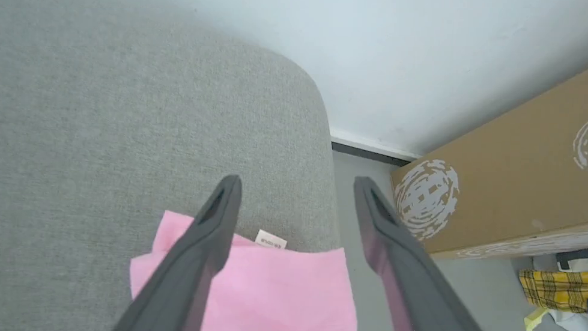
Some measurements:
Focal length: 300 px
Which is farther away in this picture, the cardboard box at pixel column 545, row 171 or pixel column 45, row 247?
the cardboard box at pixel column 545, row 171
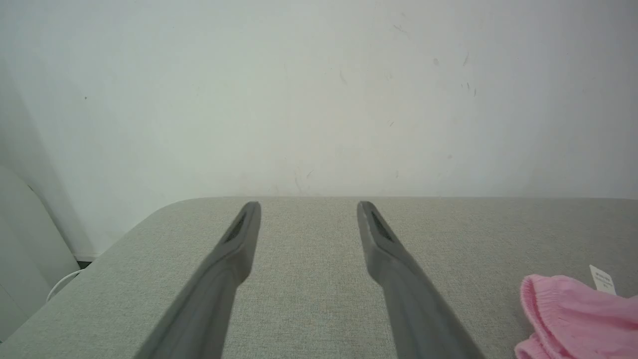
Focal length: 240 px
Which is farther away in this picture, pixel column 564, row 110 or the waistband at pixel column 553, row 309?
pixel column 564, row 110
